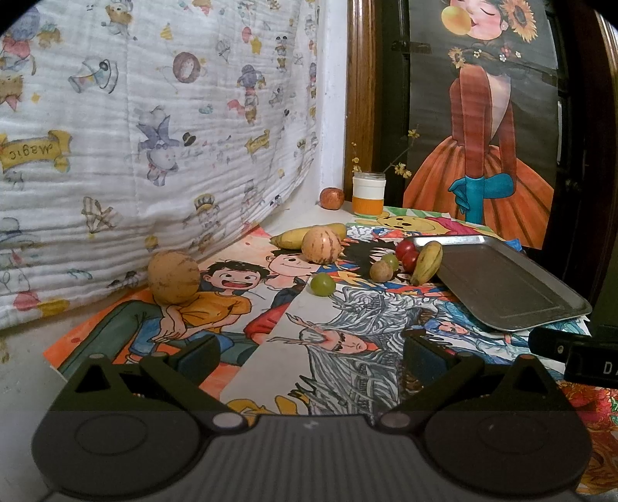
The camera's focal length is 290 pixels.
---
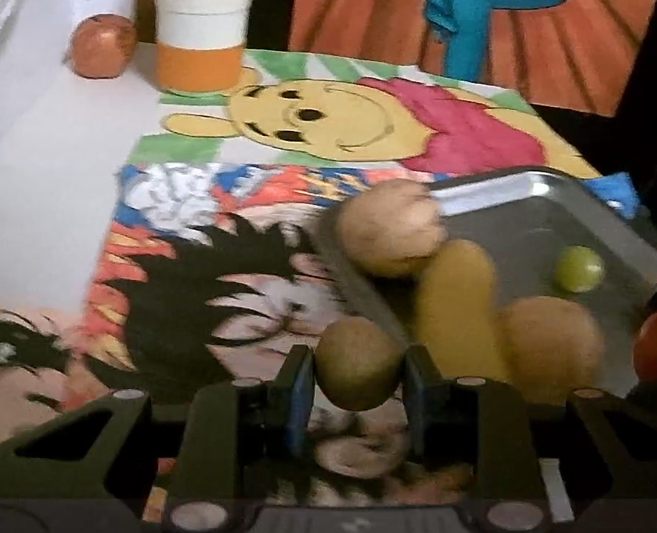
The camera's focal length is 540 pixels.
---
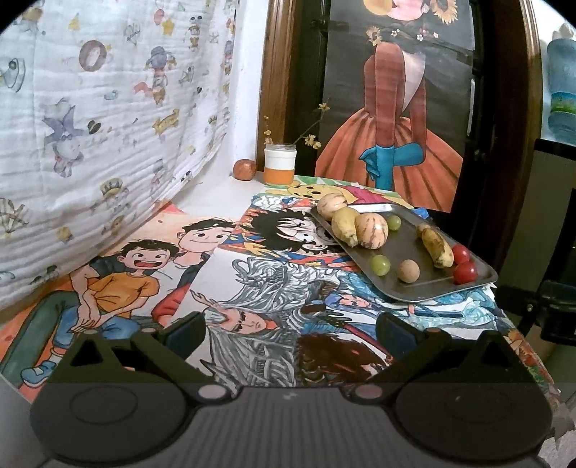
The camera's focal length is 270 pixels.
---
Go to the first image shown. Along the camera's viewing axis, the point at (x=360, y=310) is 27.2 cm out.
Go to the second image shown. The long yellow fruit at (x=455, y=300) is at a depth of 21.5 cm.
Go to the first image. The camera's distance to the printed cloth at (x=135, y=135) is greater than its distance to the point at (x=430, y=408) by 12.6 cm.
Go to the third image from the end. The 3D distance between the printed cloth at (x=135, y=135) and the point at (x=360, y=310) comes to 26.1 cm.
